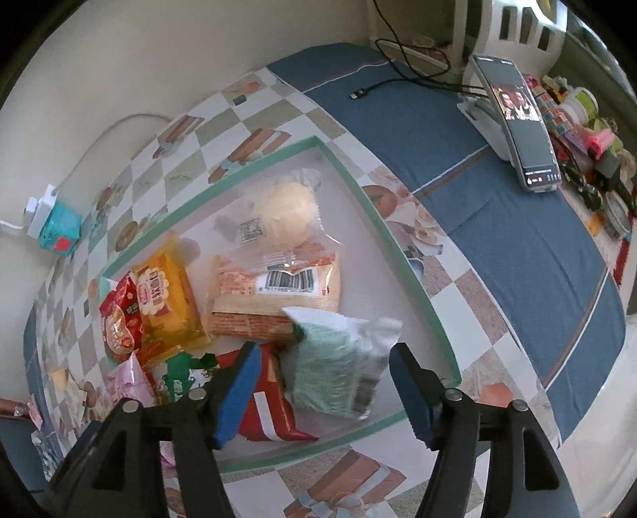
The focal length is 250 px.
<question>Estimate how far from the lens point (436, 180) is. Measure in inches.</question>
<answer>7.6 in from the camera.</answer>
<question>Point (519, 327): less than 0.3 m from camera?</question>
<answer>yep</answer>
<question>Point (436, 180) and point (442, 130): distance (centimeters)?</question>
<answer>I get 8.1 cm.</answer>
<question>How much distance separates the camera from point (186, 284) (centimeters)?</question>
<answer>Close to 19.0 cm.</answer>
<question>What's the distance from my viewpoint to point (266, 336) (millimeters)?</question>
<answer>Maybe 160 mm.</answer>
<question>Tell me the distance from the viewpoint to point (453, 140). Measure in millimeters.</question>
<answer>Depth: 205 mm.</answer>
